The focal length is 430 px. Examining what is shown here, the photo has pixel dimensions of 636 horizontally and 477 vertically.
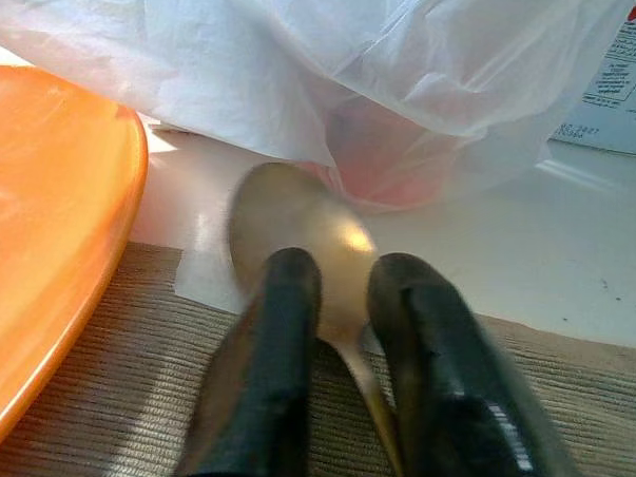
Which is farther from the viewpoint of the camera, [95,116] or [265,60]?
[95,116]

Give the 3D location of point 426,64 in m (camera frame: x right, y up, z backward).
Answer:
(0.025, 0.041, -0.099)

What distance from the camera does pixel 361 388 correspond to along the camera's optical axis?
93 mm

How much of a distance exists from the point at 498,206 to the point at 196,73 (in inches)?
4.41

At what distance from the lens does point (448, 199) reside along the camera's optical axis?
0.150 meters

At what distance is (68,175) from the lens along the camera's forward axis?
130 millimetres

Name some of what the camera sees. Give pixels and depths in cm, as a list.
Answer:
- white plastic bag [398, 83]: 10.2 cm
- golden spoon [291, 216]: 13.1 cm
- plate [38, 202]: 12.2 cm

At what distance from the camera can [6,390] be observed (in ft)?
0.264

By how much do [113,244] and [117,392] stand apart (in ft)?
0.128

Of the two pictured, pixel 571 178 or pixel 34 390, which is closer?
pixel 34 390

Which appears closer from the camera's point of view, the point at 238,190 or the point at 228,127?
the point at 228,127

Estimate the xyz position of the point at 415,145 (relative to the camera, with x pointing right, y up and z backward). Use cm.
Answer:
(2.7, 2.6, -11.9)

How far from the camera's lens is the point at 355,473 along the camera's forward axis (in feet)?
0.263

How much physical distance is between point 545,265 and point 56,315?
138 millimetres

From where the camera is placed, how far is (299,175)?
5.44 inches

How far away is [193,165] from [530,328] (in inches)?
4.64

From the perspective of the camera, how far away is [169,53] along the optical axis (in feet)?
0.338

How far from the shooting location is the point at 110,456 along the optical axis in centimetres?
7.8
